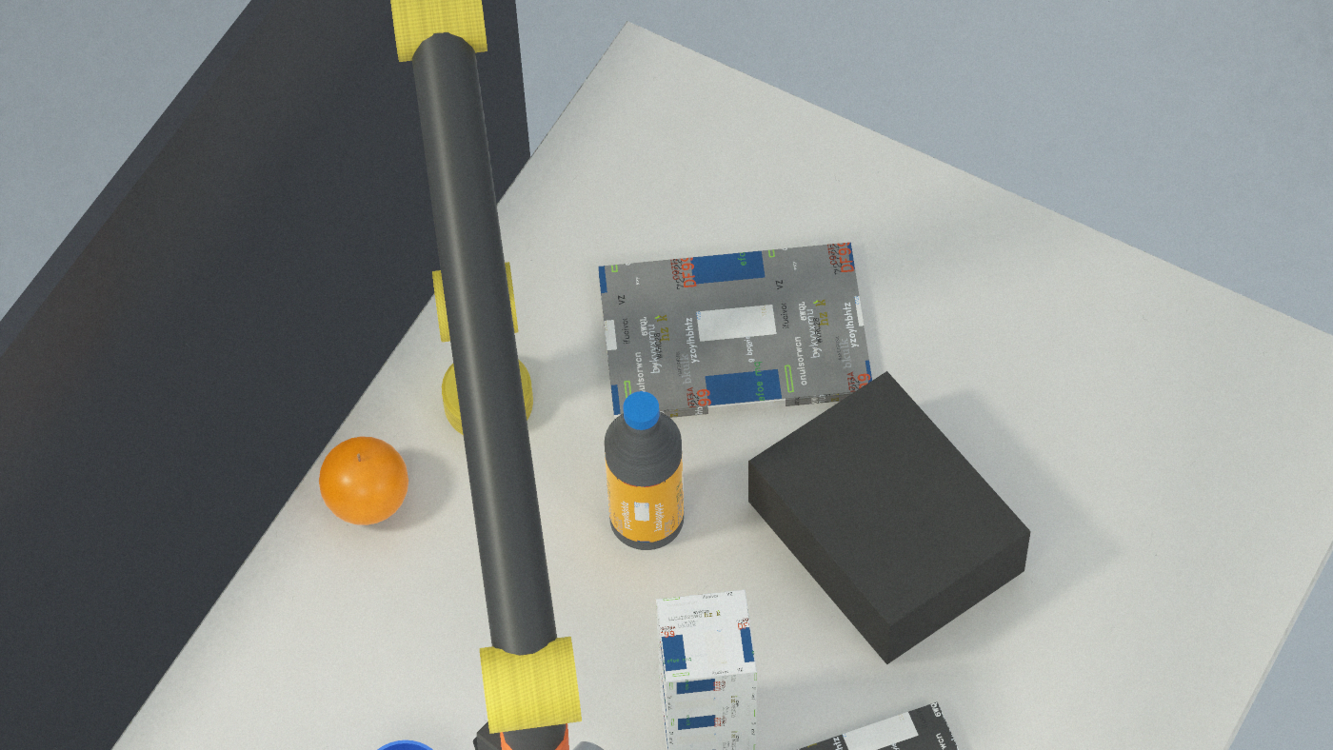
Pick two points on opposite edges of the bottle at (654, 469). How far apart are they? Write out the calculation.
Physical span ~ 6.5 cm
Edge pixels: (606, 471), (682, 469)
Span in the image = sqrt((682 - 606)**2 + (471 - 469)**2) = 76 px
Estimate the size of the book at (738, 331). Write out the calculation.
Physical span ~ 23.5 cm
Edge pixels: (606, 344), (862, 319)
Span in the image = sqrt((862 - 606)**2 + (344 - 319)**2) = 257 px
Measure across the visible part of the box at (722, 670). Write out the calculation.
Physical span ~ 7.7 cm
Edge pixels: (660, 673), (756, 669)
Span in the image = sqrt((756 - 660)**2 + (673 - 669)**2) = 96 px
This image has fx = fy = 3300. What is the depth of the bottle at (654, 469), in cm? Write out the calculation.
Depth = focal length * physical span / span in the image = 3300 * 6.5 / 76 = 282.2 cm
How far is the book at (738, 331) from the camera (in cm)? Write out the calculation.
Depth = focal length * physical span / span in the image = 3300 * 23.5 / 257 = 301.8 cm
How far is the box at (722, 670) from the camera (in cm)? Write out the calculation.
Depth = focal length * physical span / span in the image = 3300 * 7.7 / 96 = 264.7 cm
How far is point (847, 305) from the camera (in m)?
3.024
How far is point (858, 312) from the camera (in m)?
3.019
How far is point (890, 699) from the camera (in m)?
2.834
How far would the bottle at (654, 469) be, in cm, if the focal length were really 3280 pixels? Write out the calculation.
Depth = focal length * physical span / span in the image = 3280 * 6.5 / 76 = 280.5 cm
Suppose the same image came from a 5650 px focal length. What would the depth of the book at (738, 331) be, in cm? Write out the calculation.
Depth = focal length * physical span / span in the image = 5650 * 23.5 / 257 = 516.6 cm
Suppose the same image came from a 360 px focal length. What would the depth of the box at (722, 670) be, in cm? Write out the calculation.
Depth = focal length * physical span / span in the image = 360 * 7.7 / 96 = 28.9 cm
